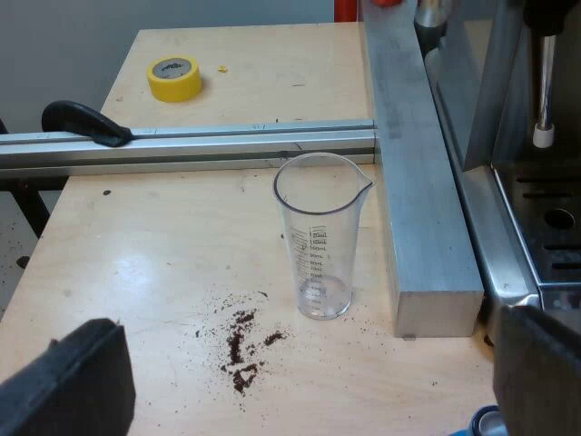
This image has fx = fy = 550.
The real-world distance between the yellow tape roll at (175,77) and the cross rail at (226,145) is approximately six inches.
Between the cross rail at (226,145) and the yellow tape roll at (175,77), the nearer to the camera turns out to be the cross rail.
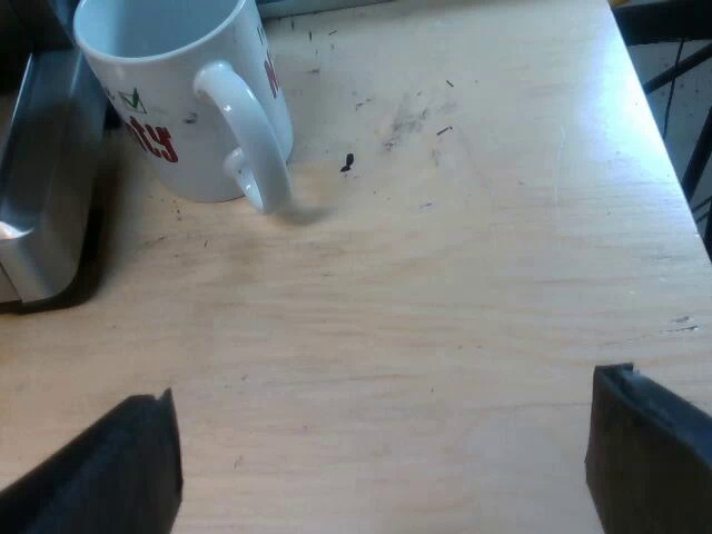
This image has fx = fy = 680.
The real-world distance between the espresso machine at (40,223) and the bench at (445,313) is approximately seven inches.
Between the espresso machine at (40,223) and the spot at pixel (690,94), the nearer to the camera turns out to be the espresso machine at (40,223).
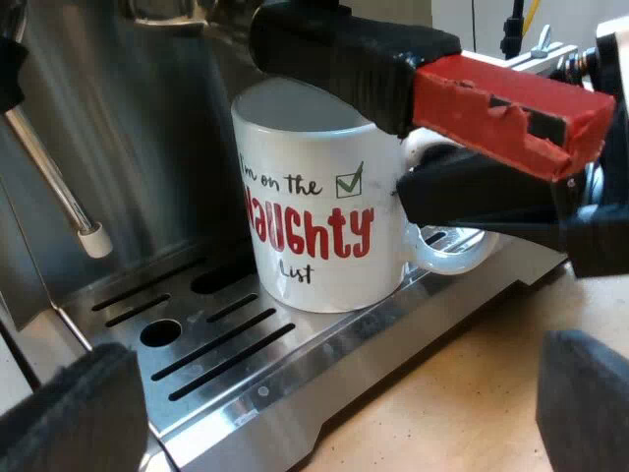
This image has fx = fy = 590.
The real-world distance between the holder at (344,49) and the machine at (128,128) is approximately six inches.
Between the holder at (344,49) and the spot at pixel (151,313), the nearer to the camera turns out to be the holder at (344,49).
